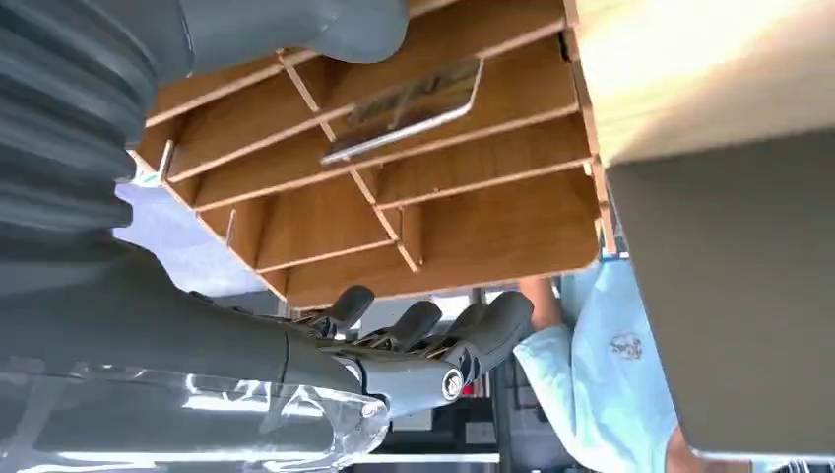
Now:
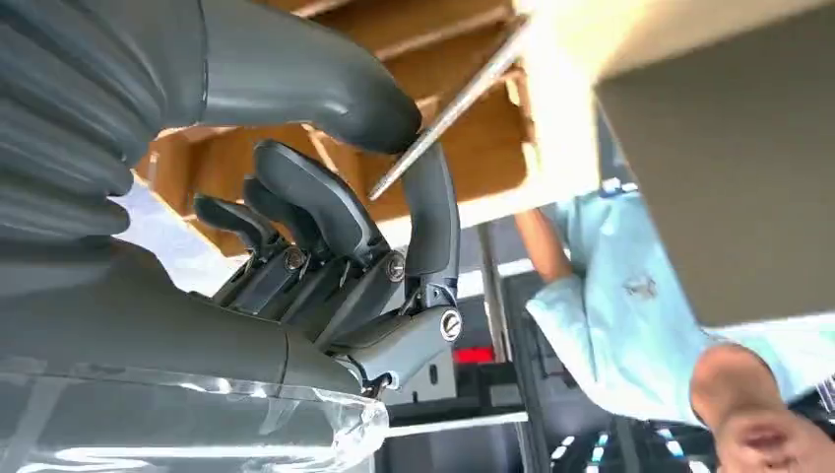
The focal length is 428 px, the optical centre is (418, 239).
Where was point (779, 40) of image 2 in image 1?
[784, 157]
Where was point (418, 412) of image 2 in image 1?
[392, 441]
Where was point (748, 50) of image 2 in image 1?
[756, 161]
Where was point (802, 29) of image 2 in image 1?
[806, 149]
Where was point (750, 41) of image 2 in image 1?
[758, 152]
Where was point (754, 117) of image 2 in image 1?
[757, 234]
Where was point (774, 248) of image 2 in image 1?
[767, 378]
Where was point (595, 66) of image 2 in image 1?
[611, 152]
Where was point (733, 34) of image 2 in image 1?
[742, 142]
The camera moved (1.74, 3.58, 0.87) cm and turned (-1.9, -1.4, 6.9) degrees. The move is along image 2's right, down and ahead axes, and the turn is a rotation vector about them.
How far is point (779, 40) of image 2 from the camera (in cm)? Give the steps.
In image 1: (784, 157)
Lens distortion: small
Without the rotation = (784, 157) rotated by (1.9, 1.4, -6.9) degrees = (792, 95)
Shift in y = 95 - 40 = 55 px
Pixels from centre = 95 - 239 = -144 px
Depth = (focal length × move down - pixels from centre × move ahead) / shift = (428 × 3.58 - (-144) × 0.87) / 55 = (1532.24 - (-125.28)) / 55 = 1657.52 / 55 = 30.1 cm
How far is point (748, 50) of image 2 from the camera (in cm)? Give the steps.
In image 1: (756, 161)
Lens distortion: small
Without the rotation = (756, 161) rotated by (1.9, 1.4, -6.9) degrees = (763, 103)
Shift in y = 103 - 50 = 53 px
Pixels from centre = 103 - 239 = -136 px
Depth = (focal length × move down - pixels from centre × move ahead) / shift = (428 × 3.58 - (-136) × 0.87) / 53 = (1532.24 - (-118.32)) / 53 = 1650.56 / 53 = 31.1 cm
